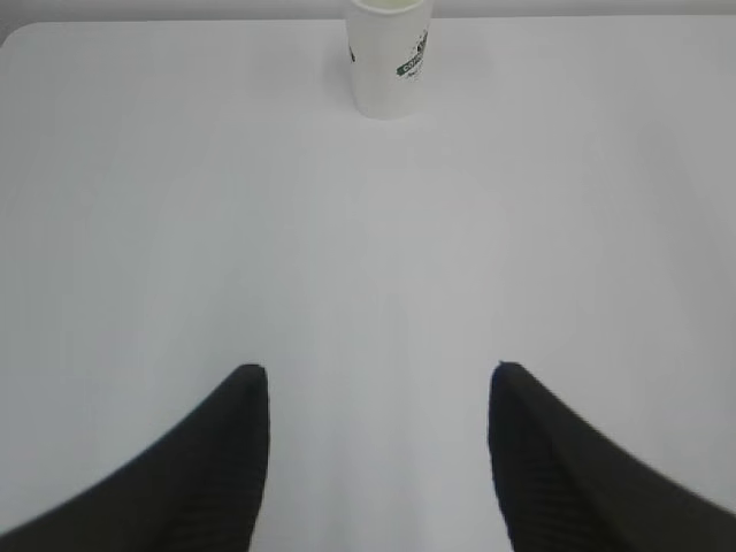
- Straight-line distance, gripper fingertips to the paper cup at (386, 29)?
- Roughly 0.377 meters.
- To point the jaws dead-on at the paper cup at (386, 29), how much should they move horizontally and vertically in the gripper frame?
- Right by 0.010 meters, up by 0.079 meters.
